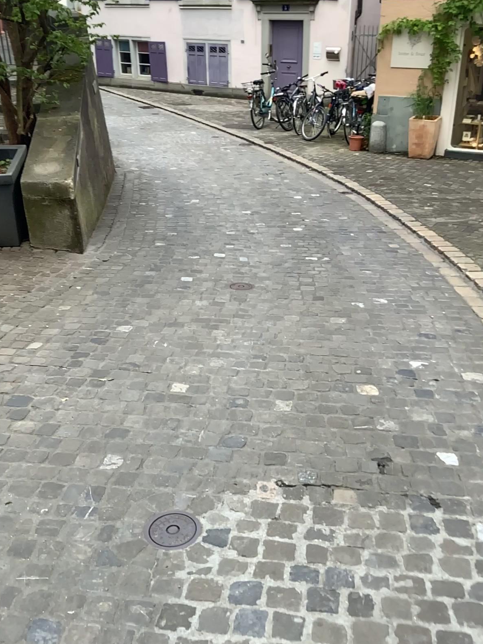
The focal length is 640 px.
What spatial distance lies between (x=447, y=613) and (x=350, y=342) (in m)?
1.94

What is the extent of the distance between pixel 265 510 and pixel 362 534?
0.34 meters

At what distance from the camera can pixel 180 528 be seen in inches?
86.2

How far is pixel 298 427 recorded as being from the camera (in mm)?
2804

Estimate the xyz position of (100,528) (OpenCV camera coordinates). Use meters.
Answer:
(-0.47, 0.69, 2.19)

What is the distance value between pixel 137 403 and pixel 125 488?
63cm

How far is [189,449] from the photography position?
2639mm

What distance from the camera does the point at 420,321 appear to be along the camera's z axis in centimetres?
397

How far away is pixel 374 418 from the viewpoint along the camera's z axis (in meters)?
2.88

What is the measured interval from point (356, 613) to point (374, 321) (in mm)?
2321

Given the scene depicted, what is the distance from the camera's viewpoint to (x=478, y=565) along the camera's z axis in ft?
6.67

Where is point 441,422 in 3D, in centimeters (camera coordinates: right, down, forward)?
(88, 44, 285)

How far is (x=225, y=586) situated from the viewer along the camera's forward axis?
1.96 metres

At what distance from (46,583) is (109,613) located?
24cm

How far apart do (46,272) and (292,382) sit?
7.98 feet

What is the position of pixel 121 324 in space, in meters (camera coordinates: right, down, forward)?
(-0.72, 0.02, 3.86)

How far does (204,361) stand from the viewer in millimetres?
3419

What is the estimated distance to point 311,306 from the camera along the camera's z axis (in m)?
4.23
